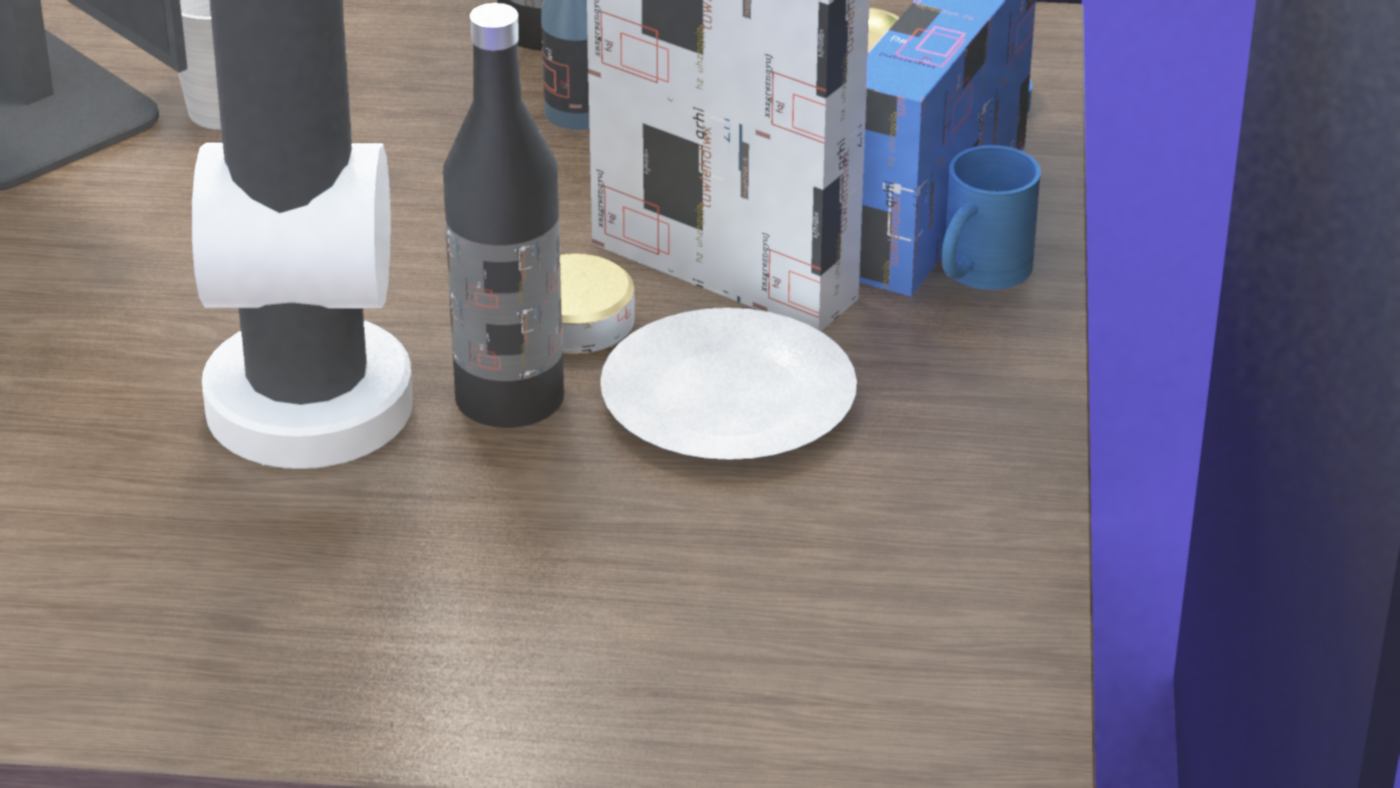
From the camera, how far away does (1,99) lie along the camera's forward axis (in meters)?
2.48

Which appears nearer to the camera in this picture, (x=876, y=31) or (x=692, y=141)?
(x=692, y=141)

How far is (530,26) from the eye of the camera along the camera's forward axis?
2.55 meters

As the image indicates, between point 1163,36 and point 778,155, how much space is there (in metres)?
2.00

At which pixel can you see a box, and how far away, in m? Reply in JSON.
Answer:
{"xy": [933, 116], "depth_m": 2.215}

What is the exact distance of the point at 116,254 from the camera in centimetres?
232.2

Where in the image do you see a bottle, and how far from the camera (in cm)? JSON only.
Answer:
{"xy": [503, 243], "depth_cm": 206.1}

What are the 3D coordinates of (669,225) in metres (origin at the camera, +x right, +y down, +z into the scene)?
(-0.022, -0.122, 2.275)

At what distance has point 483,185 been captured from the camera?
6.693 ft

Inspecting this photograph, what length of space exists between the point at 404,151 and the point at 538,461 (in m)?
0.41

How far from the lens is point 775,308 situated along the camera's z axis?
7.395 feet

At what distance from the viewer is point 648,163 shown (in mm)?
2256

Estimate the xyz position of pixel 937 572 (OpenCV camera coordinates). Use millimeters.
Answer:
(153, 115, 2027)

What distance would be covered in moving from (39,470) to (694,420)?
1.455 feet

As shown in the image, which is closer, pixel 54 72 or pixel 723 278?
pixel 723 278

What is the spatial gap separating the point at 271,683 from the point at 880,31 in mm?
900

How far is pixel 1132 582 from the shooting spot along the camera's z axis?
3.19m

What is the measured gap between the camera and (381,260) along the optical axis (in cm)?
207.3

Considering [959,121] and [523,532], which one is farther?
[959,121]
